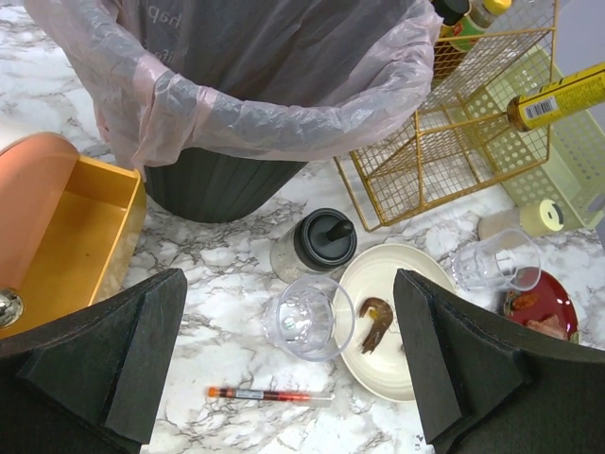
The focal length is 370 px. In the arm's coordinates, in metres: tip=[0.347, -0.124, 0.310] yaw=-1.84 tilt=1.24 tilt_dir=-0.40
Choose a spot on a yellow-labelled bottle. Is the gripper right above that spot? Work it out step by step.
Yellow-labelled bottle: pixel (579, 92)
Going straight down, the gripper lands at: (203, 332)
Error right in the image ≈ 0.324 m
Error up in the image ≈ 0.228 m
Image right, in the arm's axes = (cos(yaw), sin(yaw)) = (cos(-1.84), sin(-1.84)) = (-0.266, -0.964)
Image up, in the arm's axes = (-sin(yaw), cos(yaw)) = (0.964, -0.266)
Move = error right × image right + error up × image up = 0.324 × (-0.266, -0.964) + 0.228 × (0.964, -0.266) = (0.134, -0.373) m
Target = tip + move = (0.347, -0.124) + (0.134, -0.373) = (0.481, -0.497) m
Distance to move = √(0.134² + (-0.373)²) = 0.396 m
Lined up (within 0.02 m)? 0.396 ≥ 0.02, so no
